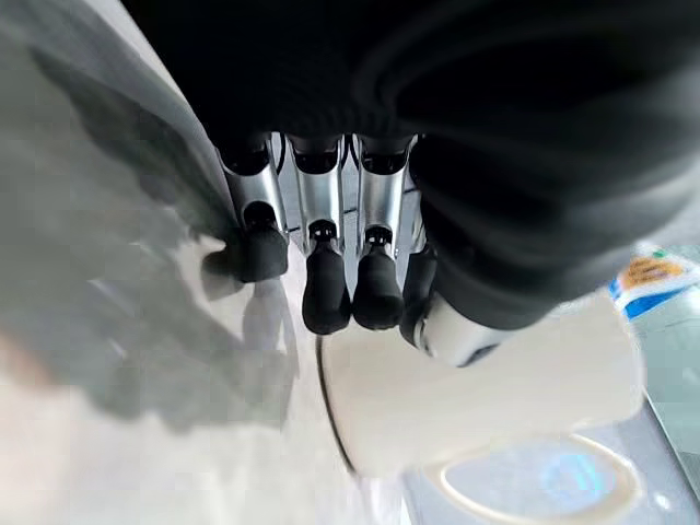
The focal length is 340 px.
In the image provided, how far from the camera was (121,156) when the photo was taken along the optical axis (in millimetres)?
72

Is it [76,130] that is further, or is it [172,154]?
[172,154]

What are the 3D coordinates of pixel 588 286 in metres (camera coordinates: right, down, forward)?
(0.047, 0.000, 0.069)

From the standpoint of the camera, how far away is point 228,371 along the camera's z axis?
88 mm

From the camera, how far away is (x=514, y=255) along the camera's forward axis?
0.209ft

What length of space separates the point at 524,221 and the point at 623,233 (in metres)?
0.018

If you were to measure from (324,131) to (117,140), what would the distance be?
4.4 cm

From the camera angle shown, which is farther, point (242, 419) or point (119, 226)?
point (242, 419)

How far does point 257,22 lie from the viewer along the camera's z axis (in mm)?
56

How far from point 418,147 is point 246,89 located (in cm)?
3.7

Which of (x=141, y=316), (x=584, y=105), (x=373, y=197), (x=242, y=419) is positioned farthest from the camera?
(x=373, y=197)

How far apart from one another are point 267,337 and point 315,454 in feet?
0.173

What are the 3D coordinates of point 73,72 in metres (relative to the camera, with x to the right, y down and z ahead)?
(-0.054, -0.041, 0.065)

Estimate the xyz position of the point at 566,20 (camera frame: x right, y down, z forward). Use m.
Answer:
(0.025, -0.032, 0.041)

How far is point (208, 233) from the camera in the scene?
0.101 metres

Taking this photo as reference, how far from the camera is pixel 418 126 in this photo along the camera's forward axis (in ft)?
0.205

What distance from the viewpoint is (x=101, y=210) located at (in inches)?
2.42

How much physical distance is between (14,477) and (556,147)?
7.8 cm

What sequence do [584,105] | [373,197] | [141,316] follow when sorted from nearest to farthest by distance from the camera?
[584,105], [141,316], [373,197]

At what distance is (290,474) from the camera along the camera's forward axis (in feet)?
0.350

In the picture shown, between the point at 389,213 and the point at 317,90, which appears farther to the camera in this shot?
the point at 389,213

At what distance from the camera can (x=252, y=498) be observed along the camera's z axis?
81mm

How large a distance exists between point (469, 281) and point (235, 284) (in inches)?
2.82
